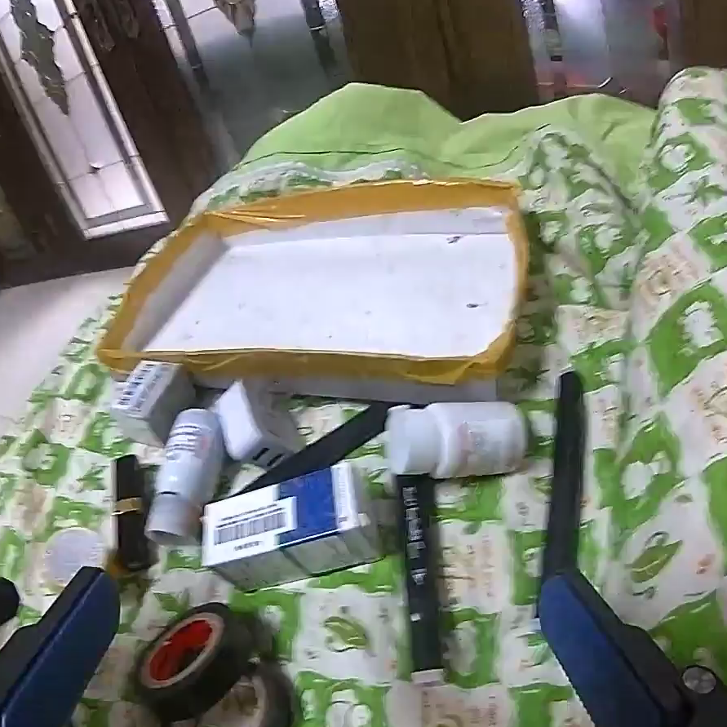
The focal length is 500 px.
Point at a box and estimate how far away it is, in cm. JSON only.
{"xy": [307, 525], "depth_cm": 22.0}
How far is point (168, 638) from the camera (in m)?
0.215
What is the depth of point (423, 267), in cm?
36.6
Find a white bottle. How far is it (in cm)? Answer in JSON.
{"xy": [447, 440], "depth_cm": 23.1}
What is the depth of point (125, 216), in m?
1.660
